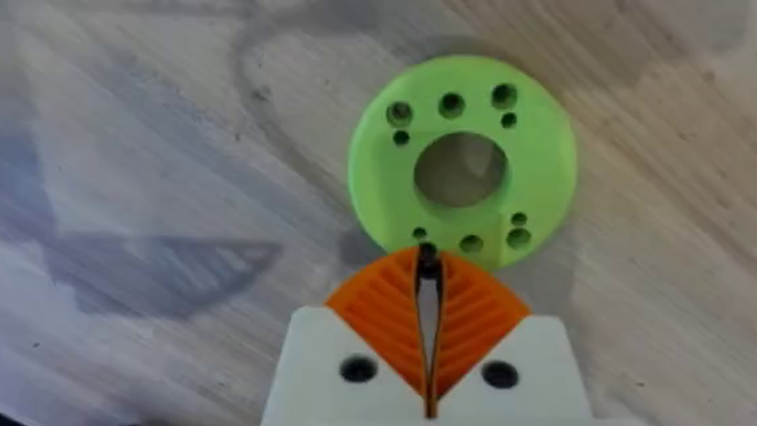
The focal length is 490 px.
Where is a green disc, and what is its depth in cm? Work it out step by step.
Pixel: (459, 94)
Endpoints: (353, 138), (575, 179)
Span in the image = √((575 - 353)² + (179 - 138)²) = 226 px
Real span ≈ 8.9 cm
Distance = focal length × real span / span in the image = 490 × 8.9 / 226 = 19.3 cm
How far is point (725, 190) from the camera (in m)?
0.208
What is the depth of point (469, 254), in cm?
21.4
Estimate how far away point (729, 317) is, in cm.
23.4
